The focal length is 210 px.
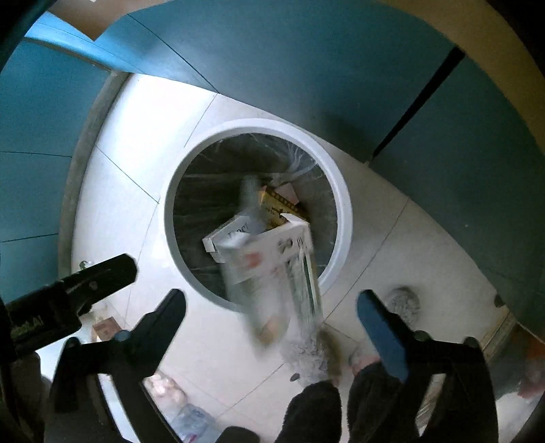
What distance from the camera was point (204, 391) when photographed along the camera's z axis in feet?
1.98

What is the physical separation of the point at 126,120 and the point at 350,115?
2.573 feet

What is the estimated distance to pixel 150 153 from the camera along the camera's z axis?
1.785 ft

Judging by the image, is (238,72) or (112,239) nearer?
(238,72)

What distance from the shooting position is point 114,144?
0.59 meters

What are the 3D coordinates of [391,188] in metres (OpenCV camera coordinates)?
(0.245, -0.088, 0.377)

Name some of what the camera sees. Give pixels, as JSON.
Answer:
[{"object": "white carton", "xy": [262, 252]}, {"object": "blurred clear wrapper", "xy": [303, 290]}]

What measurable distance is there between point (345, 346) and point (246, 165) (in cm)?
47.1

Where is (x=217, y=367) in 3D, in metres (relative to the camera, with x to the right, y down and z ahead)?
(-0.174, 0.436, 0.562)

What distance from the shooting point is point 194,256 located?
29.5 centimetres

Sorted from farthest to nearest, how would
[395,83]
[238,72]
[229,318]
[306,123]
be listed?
[229,318] > [306,123] > [238,72] > [395,83]

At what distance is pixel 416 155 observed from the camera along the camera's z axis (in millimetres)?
182

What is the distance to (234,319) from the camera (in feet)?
1.71

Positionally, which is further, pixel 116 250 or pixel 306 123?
pixel 116 250

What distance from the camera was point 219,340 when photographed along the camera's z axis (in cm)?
54.4

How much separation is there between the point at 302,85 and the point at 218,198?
0.21m

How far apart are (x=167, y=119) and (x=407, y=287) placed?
2.569ft

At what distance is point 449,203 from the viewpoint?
21.4 cm
